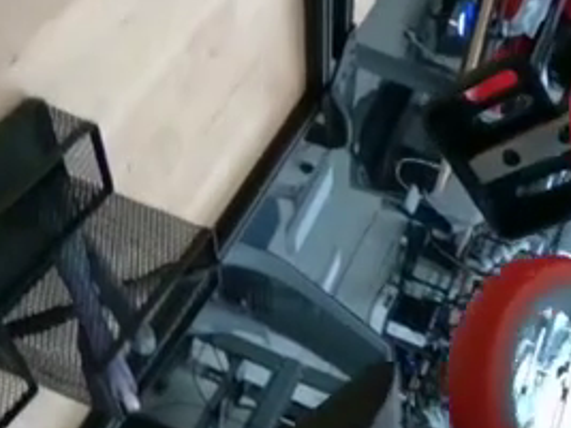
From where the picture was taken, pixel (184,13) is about 49.7 centimetres away.
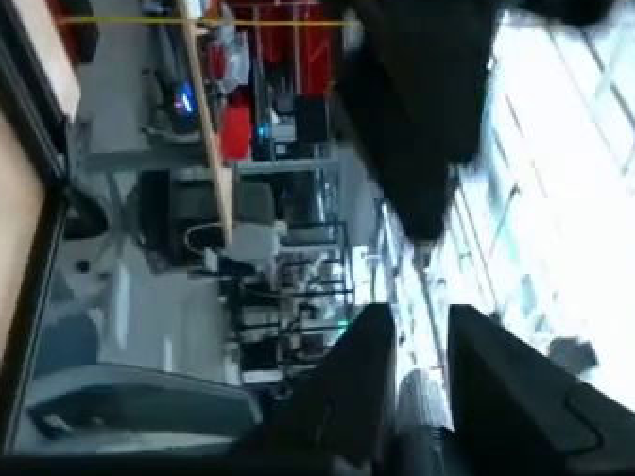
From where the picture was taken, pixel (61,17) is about 212.2 centimetres away.
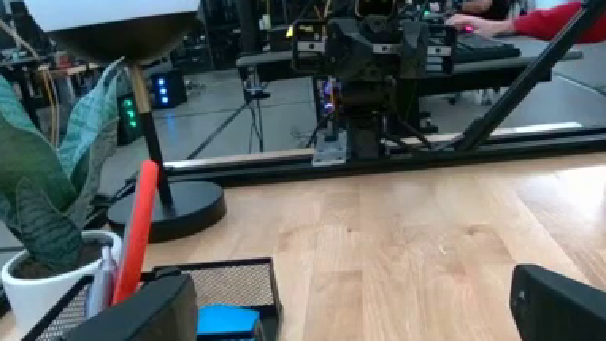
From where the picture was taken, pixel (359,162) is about 75.3 centimetres away.
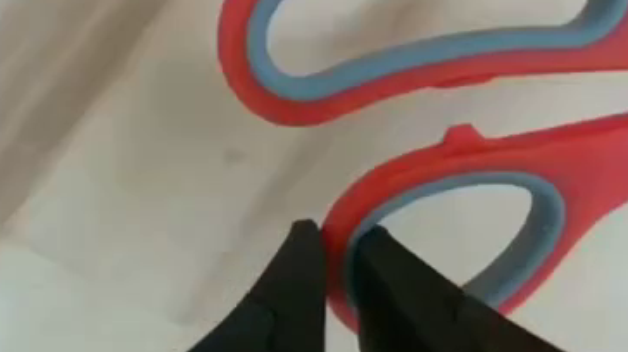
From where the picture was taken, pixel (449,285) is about 7.9 centimetres away.
